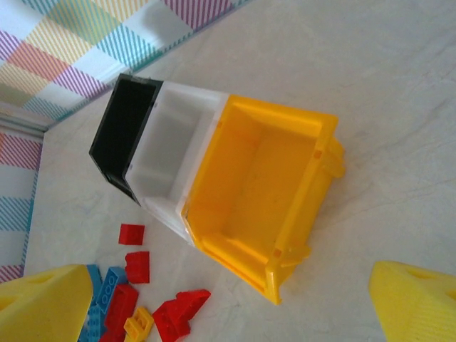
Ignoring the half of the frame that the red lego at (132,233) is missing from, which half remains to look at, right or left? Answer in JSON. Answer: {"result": "left"}
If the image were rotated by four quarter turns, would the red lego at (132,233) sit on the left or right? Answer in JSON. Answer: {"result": "left"}
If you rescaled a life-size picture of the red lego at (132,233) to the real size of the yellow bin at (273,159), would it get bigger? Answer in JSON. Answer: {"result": "yes"}
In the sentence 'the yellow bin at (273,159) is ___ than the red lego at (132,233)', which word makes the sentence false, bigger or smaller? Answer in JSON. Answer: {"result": "smaller"}
